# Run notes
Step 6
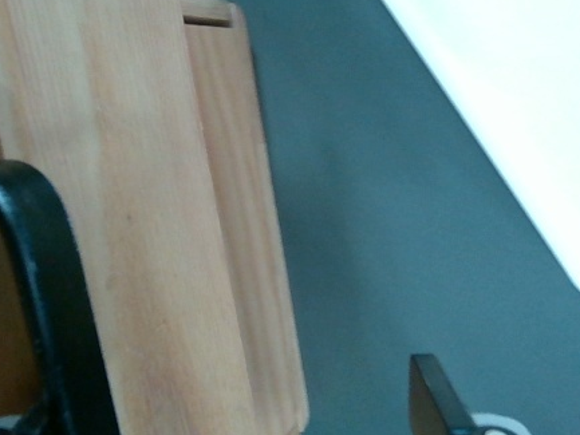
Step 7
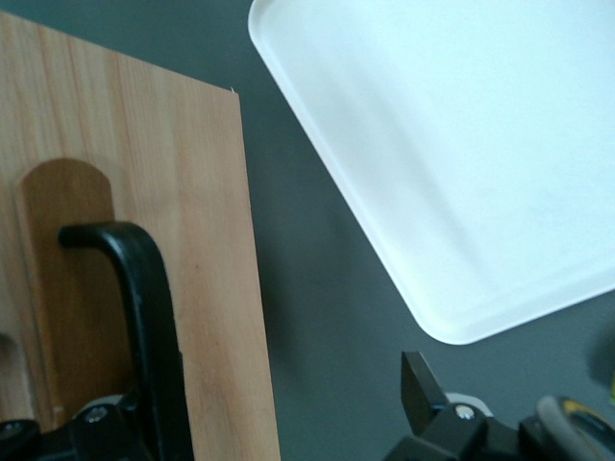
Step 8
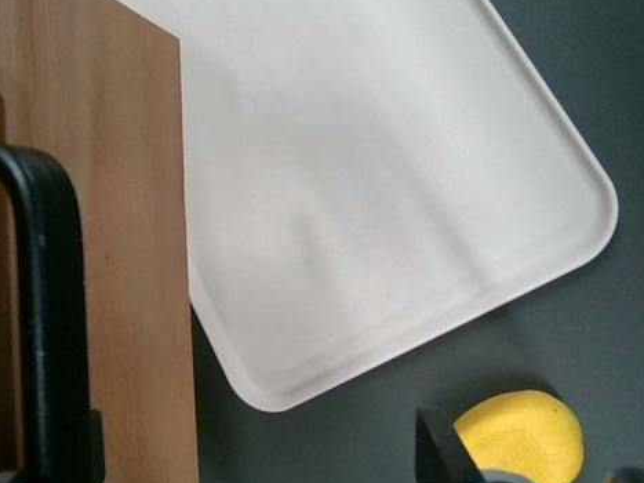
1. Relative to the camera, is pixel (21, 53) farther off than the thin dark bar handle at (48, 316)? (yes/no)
yes
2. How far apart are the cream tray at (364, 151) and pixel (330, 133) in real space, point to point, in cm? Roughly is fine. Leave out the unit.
3
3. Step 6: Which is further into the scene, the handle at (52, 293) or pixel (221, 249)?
pixel (221, 249)
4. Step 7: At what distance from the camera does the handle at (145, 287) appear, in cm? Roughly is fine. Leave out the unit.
11
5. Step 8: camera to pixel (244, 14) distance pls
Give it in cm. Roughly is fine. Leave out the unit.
37
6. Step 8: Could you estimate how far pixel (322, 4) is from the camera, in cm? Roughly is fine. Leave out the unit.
35
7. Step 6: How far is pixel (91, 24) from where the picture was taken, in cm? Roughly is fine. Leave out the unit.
18
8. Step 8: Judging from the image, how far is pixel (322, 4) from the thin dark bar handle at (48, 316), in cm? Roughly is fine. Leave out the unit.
31
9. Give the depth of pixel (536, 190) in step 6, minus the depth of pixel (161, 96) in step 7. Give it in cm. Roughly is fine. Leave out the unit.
13
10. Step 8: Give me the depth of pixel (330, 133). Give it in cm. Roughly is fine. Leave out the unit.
35
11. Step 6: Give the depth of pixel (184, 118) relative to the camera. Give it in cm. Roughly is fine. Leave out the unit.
22
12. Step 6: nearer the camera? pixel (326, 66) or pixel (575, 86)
pixel (575, 86)
